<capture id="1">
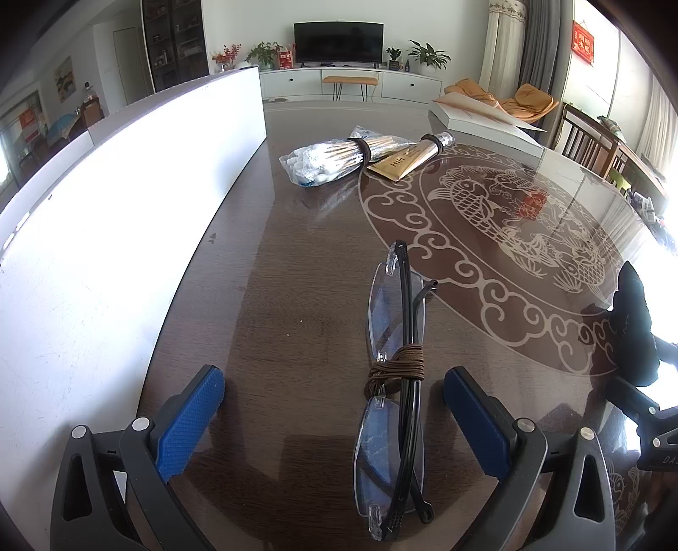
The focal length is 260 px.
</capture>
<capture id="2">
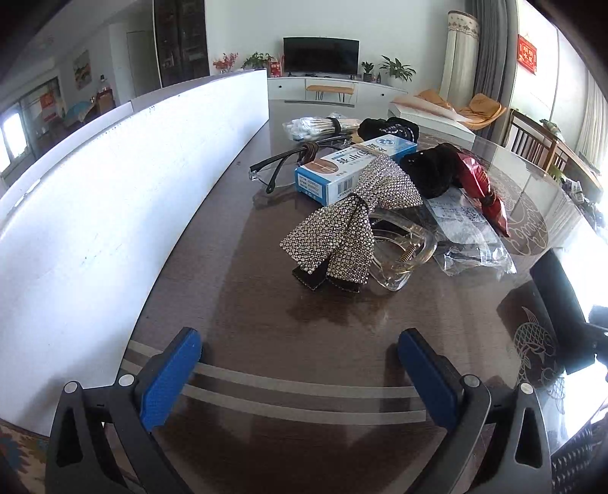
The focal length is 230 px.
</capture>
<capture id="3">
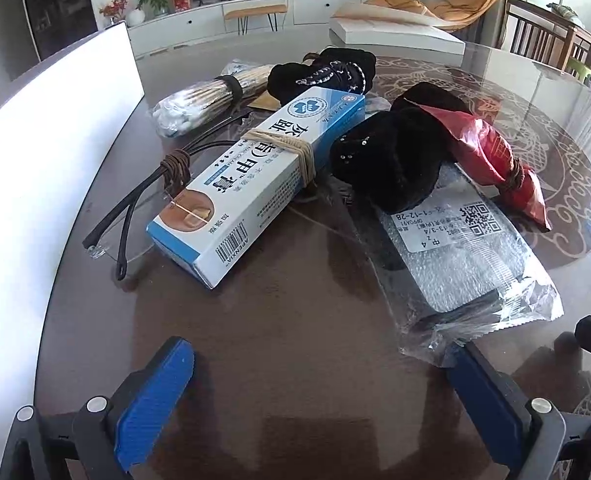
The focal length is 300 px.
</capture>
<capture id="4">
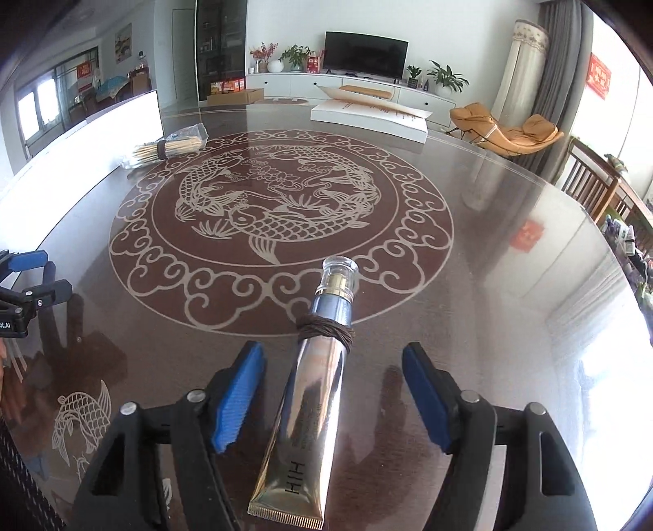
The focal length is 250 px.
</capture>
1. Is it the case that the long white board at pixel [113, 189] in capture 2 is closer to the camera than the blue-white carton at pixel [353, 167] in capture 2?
Yep.
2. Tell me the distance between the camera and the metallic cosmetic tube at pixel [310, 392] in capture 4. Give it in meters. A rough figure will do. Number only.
0.10
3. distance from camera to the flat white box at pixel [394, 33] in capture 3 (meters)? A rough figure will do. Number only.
0.36
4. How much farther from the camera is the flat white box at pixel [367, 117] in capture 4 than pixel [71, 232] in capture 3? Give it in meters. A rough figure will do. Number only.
0.19
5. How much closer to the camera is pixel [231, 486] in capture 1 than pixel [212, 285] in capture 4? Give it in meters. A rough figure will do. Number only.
0.07
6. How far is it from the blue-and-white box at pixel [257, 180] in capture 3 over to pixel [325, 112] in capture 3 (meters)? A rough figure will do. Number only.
0.06
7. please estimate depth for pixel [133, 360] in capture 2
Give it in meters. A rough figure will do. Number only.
0.10
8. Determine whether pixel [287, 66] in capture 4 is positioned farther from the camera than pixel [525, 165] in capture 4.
Yep.
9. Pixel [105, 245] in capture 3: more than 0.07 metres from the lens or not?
Yep.
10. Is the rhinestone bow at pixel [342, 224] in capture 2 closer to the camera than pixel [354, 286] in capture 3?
Yep.
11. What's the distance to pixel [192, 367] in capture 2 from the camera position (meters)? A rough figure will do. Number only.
0.10
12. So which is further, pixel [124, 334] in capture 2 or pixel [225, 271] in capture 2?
pixel [225, 271] in capture 2
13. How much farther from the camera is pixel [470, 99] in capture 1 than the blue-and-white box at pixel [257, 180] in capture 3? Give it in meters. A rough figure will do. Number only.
0.19
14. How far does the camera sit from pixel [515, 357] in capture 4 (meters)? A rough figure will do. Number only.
0.13
